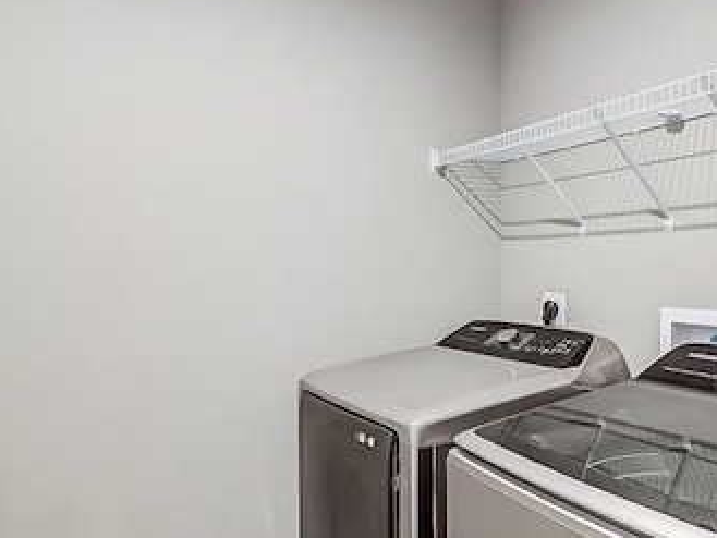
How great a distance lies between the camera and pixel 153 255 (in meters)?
2.06

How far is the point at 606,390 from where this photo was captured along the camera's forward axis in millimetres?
1437

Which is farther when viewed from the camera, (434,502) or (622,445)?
(434,502)

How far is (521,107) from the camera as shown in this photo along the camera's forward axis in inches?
96.9

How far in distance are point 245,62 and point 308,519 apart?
4.62ft

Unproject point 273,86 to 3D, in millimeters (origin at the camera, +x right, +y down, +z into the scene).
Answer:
(-255, -576, 2224)

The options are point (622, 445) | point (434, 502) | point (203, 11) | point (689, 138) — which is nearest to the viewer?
point (622, 445)

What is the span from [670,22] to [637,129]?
0.30 metres

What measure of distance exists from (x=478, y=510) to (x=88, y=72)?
1.58 meters

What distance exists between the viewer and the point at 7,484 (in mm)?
1908

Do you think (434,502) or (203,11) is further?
(203,11)

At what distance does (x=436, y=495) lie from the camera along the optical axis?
144 centimetres

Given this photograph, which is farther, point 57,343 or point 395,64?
point 395,64

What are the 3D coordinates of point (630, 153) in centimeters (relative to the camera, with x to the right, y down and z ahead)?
(82, -35, 196)

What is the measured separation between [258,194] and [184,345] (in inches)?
20.2

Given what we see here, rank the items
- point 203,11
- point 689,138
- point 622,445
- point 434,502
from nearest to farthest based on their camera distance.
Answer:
point 622,445 → point 434,502 → point 689,138 → point 203,11

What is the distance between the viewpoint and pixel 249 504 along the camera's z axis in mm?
2162

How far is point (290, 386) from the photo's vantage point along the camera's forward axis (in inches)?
87.6

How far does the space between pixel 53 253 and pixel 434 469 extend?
3.93ft

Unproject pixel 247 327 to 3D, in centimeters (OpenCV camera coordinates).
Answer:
(-33, 19, 217)

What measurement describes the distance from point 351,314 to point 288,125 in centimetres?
65

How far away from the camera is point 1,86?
1.92 meters

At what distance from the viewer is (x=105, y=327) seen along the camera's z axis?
79.1 inches
